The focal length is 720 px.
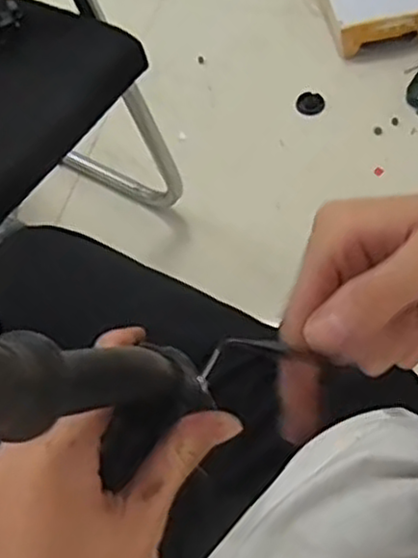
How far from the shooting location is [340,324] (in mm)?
266

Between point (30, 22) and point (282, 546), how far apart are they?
2.344 feet

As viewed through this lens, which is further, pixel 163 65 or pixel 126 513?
pixel 163 65

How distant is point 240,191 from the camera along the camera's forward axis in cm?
128.3

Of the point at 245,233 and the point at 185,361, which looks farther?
the point at 245,233

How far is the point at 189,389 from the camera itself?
33.0cm

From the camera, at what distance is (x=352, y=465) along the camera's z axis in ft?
1.460

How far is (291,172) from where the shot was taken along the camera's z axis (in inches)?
50.63

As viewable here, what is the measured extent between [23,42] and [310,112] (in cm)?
64.2

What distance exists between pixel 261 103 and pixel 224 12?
0.288m

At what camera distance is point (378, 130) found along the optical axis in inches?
51.12

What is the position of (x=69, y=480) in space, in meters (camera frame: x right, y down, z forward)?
(-0.051, 0.074, 0.281)

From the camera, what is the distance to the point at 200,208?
127.9 centimetres

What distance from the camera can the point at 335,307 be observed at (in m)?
0.267

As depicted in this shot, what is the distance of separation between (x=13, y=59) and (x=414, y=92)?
0.798 meters

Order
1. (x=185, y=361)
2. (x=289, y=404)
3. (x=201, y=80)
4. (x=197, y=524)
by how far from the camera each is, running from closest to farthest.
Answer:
(x=289, y=404), (x=185, y=361), (x=197, y=524), (x=201, y=80)

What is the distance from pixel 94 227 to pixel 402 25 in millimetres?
700

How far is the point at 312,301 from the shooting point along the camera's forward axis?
28.4 centimetres

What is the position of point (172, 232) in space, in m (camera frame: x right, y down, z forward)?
(-0.062, -0.084, 1.265)

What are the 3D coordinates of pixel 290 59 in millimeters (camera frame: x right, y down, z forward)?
(165, -445, 1403)

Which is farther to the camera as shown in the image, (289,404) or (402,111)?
(402,111)

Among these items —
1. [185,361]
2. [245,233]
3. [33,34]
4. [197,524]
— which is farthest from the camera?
[245,233]
